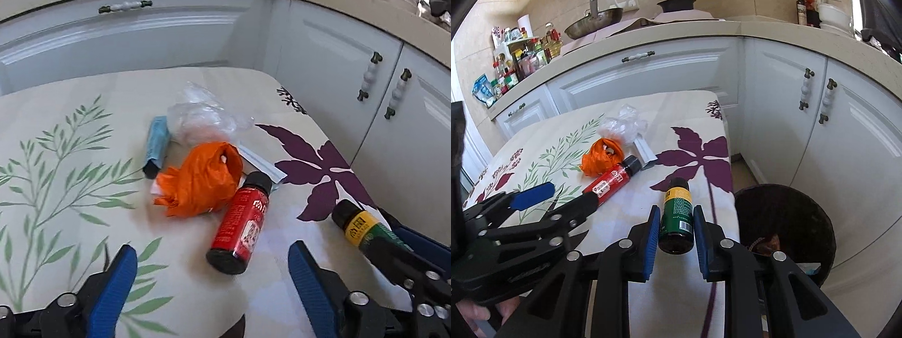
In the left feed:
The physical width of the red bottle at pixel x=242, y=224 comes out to 0.9 in.
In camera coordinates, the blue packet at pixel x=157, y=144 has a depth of 7.7 in.
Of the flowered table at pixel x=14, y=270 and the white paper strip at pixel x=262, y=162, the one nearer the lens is the flowered table.
